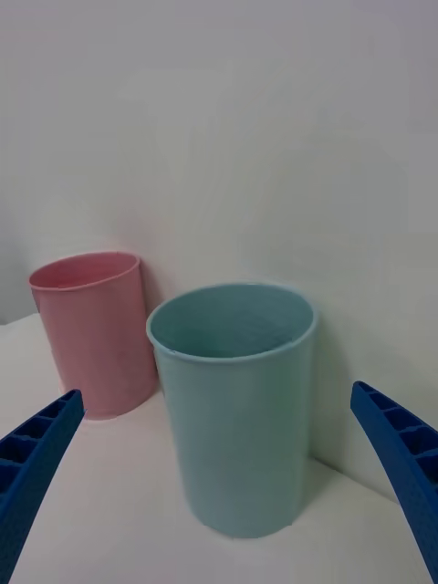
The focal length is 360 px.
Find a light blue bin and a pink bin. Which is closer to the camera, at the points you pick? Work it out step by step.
Light blue bin: pixel (234, 381), depth ≈ 28.9 cm
Pink bin: pixel (95, 321), depth ≈ 49.9 cm
Depths: 28.9 < 49.9
Answer: light blue bin
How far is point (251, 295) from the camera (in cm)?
41.5
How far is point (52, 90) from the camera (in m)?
0.581
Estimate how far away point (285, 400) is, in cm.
31.1
